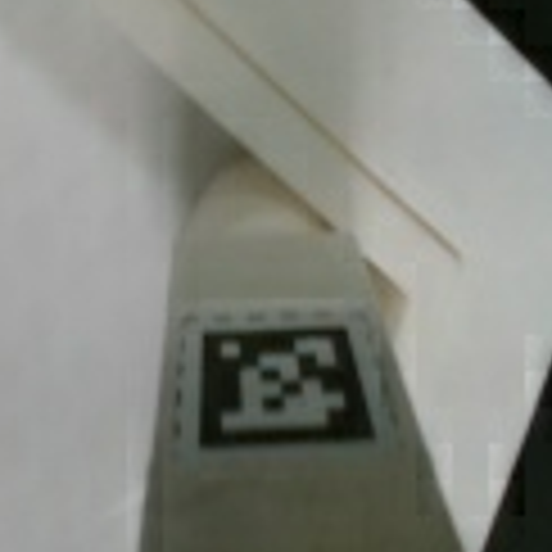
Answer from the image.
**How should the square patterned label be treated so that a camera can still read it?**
Keep it clean, flat and uncovered.

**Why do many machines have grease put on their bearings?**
Grease reduces friction and wear so the parts turn smoothly and last longer.

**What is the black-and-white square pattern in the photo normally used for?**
It is a marker that a camera can detect to work out position and orientation.

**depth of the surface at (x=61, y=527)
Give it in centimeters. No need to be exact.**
15

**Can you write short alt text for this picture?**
A blurry close-up of a tapered grey part with a black-and-white square marker, near a pale straight-edged piece on a white surface.

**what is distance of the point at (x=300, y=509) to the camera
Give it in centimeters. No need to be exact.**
6

